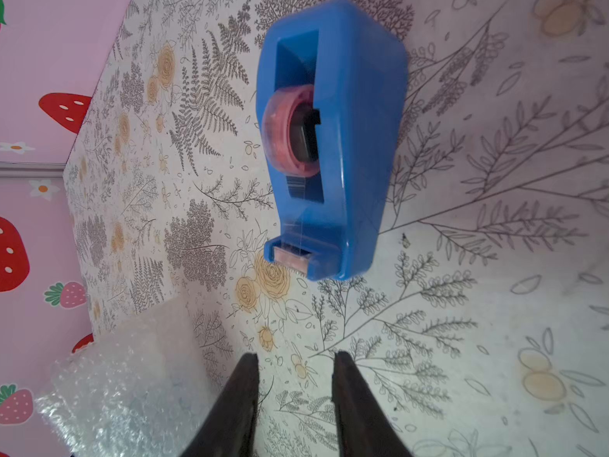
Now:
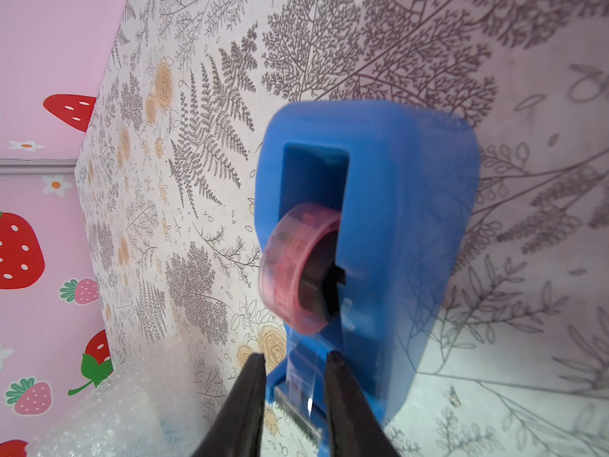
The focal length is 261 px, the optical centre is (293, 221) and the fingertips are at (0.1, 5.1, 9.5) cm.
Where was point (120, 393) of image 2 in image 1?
[130, 328]
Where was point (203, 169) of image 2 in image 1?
[203, 129]
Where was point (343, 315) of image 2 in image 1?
[319, 155]
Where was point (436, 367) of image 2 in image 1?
[392, 223]
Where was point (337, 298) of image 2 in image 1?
[315, 140]
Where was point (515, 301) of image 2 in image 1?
[436, 151]
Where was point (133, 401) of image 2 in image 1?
[143, 337]
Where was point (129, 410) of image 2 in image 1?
[140, 344]
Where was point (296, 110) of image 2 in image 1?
[285, 20]
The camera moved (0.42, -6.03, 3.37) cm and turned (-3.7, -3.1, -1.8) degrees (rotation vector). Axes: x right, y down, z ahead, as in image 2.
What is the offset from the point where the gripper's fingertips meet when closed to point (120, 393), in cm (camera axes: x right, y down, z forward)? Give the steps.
Match in image 1: (130, 328)
Lens distortion: small
With the camera's turn undone = (130, 328) rotated by (3.7, 3.1, 1.8) degrees = (150, 301)
Disparity in y = 301 - 393 = -92 px
Pixels from centre = 301 - 221 = 80 px
Depth = (focal length · move down - pixels from centre · move ahead) / disparity = (261 · (-6.03) - 80 · 3.37) / (-92) = (-1573.83 - 269.6) / (-92) = -1843.43 / (-92) = 20.0 cm
Right of the camera ≈ -13.3 cm
Down from the camera ≈ 12.3 cm
From the fingertips = (right, down, depth) - fingertips = (-13.3, 12.3, 20.0) - (0.1, 5.1, 9.5) = (-13.4, 7.2, 10.5) cm
If I closed now, would that point be between the fingertips? no
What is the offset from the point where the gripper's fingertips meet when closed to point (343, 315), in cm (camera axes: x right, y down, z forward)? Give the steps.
Match in image 1: (319, 155)
Lens distortion: small
With the camera's turn undone = (319, 155) rotated by (3.7, 3.1, 1.8) degrees = (336, 137)
Disparity in y = 137 - 315 = -178 px
Pixels from centre = 137 - 221 = -84 px
Depth = (focal length · move down - pixels from centre · move ahead) / disparity = (261 · (-6.03) - (-84) · 3.37) / (-178) = (-1573.83 - (-283.08)) / (-178) = -1290.75 / (-178) = 7.3 cm
Right of the camera ≈ 1.4 cm
Down from the camera ≈ 2.4 cm
From the fingertips = (right, down, depth) - fingertips = (1.4, 2.4, 7.3) - (0.1, 5.1, 9.5) = (1.3, -2.7, -2.2) cm
If I closed now, would that point be between the fingertips? no
